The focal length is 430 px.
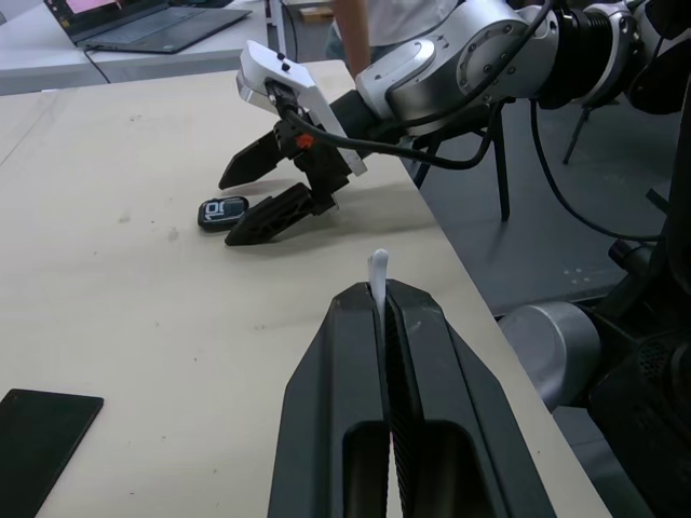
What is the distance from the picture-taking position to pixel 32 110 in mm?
553

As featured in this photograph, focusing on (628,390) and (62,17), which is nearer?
(628,390)

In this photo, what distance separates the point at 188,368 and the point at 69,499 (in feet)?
0.250

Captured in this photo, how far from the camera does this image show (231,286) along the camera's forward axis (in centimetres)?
28.6

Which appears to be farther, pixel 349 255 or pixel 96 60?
pixel 96 60

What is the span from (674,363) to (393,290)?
0.283 metres

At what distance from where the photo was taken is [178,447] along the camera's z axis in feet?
0.672

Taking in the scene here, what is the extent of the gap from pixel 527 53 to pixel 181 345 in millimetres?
286

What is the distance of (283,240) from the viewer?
322 mm

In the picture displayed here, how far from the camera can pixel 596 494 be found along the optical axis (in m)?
0.182

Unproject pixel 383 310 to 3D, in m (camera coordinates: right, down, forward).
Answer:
(0.008, 0.010, 0.085)

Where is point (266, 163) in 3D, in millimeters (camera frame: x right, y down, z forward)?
(-68, -81, 366)

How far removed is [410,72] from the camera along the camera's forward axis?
0.282 meters

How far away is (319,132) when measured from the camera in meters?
0.255

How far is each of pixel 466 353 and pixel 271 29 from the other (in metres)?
1.125

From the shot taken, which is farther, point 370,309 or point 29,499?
point 29,499

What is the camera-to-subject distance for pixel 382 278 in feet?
0.293

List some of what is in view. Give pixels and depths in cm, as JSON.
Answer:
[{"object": "thin white strap", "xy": [377, 269], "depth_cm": 9.0}]
